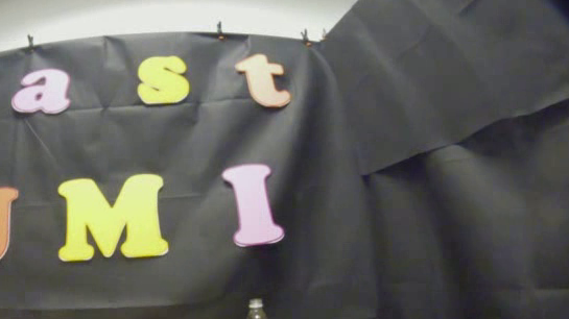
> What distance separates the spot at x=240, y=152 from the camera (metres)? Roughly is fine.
1.20 metres
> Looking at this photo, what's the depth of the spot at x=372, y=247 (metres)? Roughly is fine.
1.17 metres
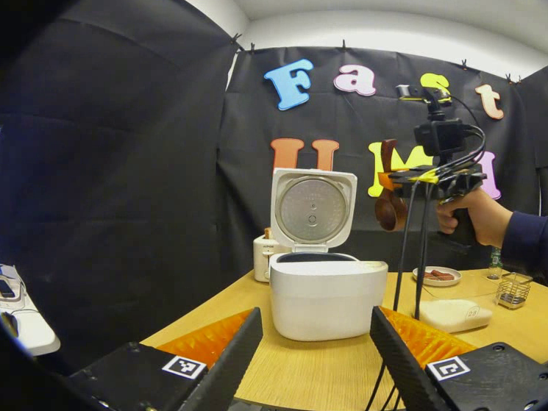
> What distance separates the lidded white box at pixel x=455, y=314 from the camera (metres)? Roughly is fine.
0.32 metres
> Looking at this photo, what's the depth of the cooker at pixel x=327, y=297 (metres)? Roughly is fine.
0.36 metres
